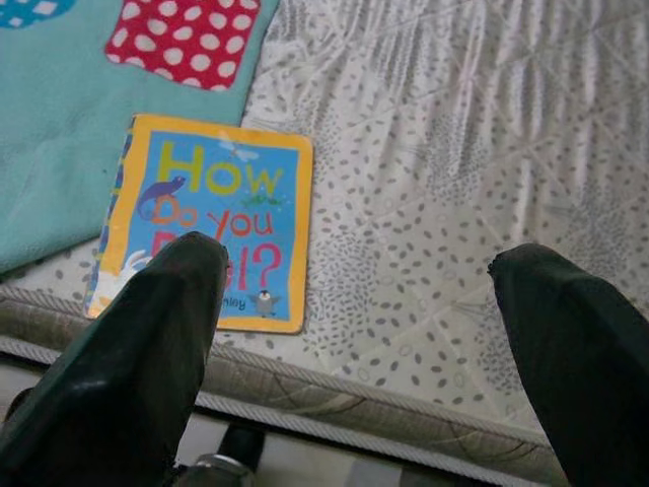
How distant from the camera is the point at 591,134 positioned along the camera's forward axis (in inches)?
18.03

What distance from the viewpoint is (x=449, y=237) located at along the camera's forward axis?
39.3 centimetres

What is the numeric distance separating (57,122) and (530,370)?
1.405ft

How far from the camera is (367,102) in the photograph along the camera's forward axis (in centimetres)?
43.6

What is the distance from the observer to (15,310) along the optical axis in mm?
333

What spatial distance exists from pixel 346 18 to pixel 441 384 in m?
0.404

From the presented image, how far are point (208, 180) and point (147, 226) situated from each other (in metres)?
0.067

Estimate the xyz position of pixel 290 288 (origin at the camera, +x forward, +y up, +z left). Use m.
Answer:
(0.355, -0.041, 0.028)

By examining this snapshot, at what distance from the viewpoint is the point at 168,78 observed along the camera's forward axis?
40.9 cm

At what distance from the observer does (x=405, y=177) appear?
0.410m

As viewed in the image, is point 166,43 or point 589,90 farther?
point 589,90

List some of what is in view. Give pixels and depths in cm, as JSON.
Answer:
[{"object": "book", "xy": [208, 218], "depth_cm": 36.3}]

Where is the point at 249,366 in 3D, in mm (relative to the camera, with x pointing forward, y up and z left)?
(336, -102, 60)

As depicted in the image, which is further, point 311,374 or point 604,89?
point 604,89

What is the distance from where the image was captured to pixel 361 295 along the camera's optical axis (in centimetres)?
36.4

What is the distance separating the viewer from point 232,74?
42.2cm

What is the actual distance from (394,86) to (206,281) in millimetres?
417

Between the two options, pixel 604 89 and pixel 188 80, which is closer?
pixel 188 80
